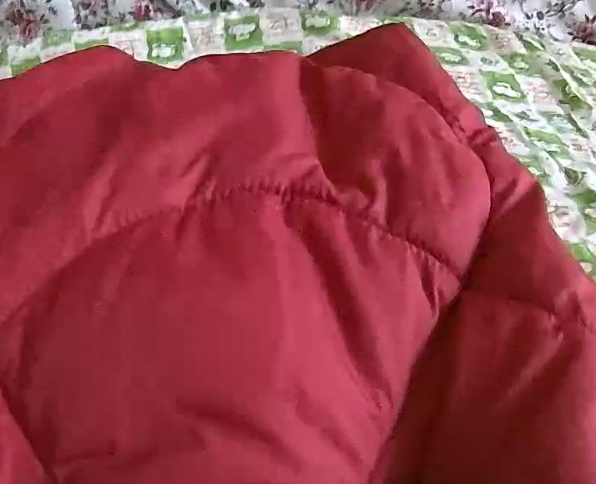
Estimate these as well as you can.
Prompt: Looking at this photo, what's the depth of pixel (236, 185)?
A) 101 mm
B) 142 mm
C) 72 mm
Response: B) 142 mm

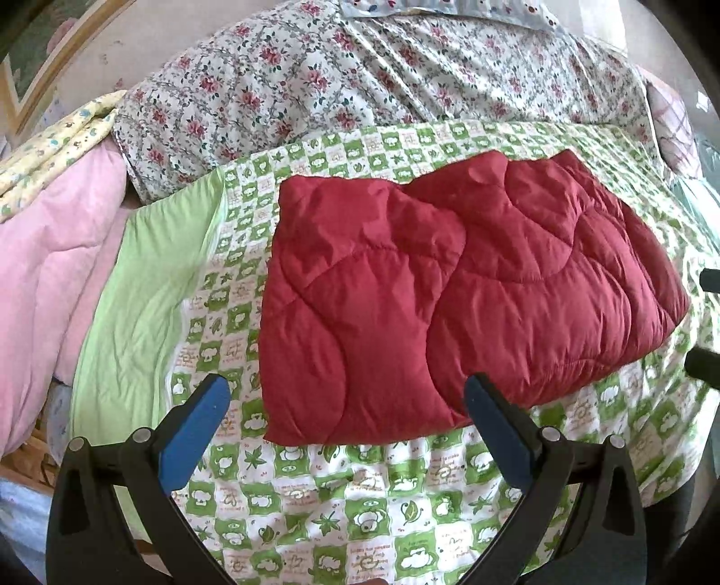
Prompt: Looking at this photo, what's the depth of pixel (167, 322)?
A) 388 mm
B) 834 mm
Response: A) 388 mm

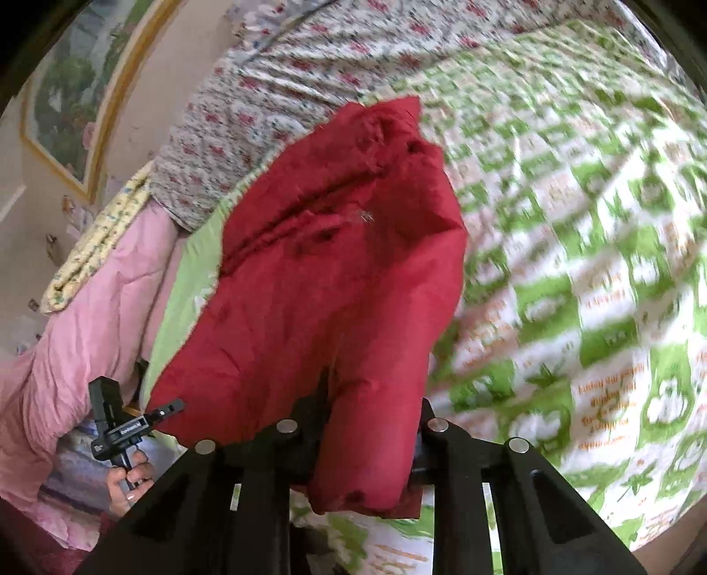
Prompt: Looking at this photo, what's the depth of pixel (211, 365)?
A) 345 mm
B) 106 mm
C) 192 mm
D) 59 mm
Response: A) 345 mm

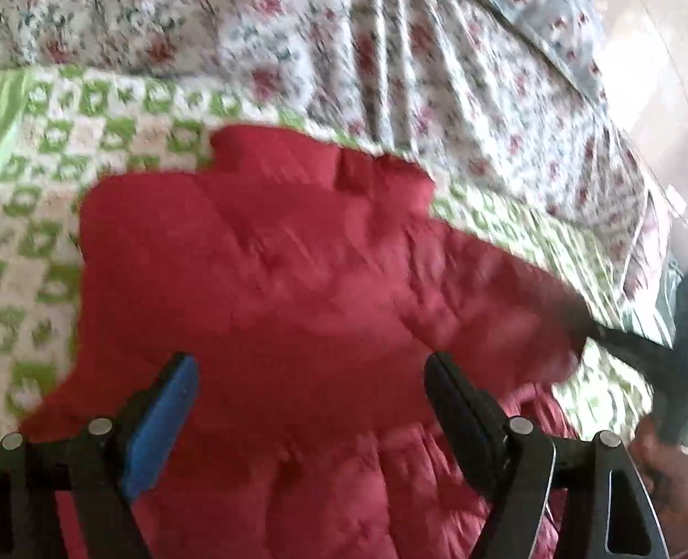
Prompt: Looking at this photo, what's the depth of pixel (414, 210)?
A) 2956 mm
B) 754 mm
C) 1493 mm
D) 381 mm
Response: D) 381 mm

